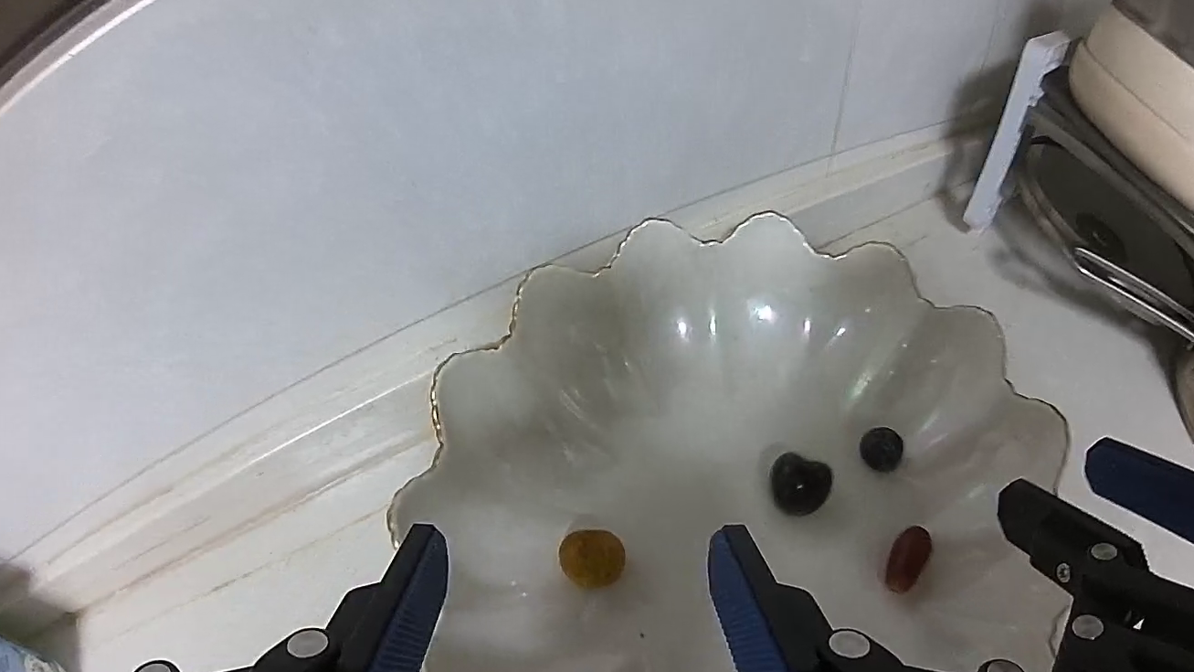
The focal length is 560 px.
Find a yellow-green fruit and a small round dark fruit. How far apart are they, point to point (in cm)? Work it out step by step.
Yellow-green fruit: pixel (591, 557), depth ≈ 22.3 cm
Small round dark fruit: pixel (799, 483), depth ≈ 22.8 cm
Gap in the image plane ≈ 9.5 cm
Depth gap = 22.8 − 22.3 = 0.5 cm
Distance = √(gap in the image plane² + depth gap²) = √(9.5² + 0.5²) = 9.5 cm
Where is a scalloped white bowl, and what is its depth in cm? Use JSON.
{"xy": [641, 396], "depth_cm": 27.7}
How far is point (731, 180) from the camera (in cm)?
28.6
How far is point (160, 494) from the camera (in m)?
0.238
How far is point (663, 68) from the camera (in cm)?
21.4
